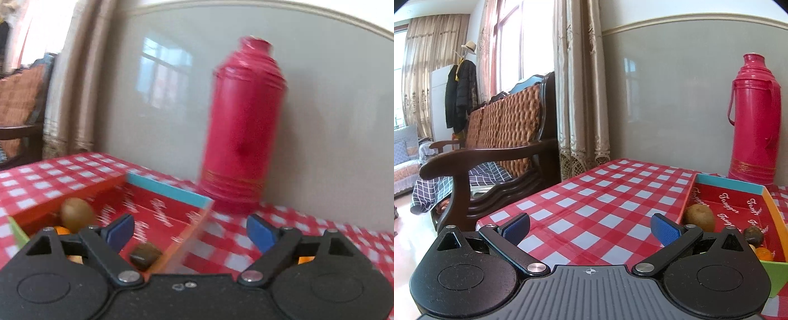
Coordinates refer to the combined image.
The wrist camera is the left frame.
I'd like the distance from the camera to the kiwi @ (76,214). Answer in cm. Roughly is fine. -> Approximately 22cm.
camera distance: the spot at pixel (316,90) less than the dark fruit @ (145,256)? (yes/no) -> No.
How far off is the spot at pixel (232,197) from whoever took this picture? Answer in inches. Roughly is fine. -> Approximately 16in.
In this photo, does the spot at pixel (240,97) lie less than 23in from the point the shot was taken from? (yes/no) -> Yes.
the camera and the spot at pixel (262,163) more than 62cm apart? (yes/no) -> No.
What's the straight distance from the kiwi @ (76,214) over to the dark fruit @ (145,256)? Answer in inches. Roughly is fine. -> Approximately 4in.
